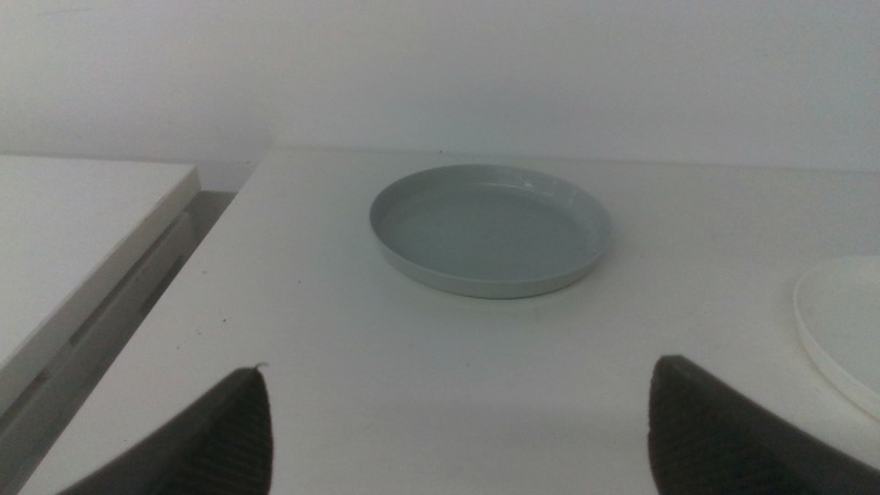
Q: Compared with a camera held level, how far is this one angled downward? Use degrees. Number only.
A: 32
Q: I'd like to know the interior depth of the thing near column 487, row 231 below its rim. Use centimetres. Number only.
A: 1.8
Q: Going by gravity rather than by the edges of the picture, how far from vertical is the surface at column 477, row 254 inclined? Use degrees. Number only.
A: 90
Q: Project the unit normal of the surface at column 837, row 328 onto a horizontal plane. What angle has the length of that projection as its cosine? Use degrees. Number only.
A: 89
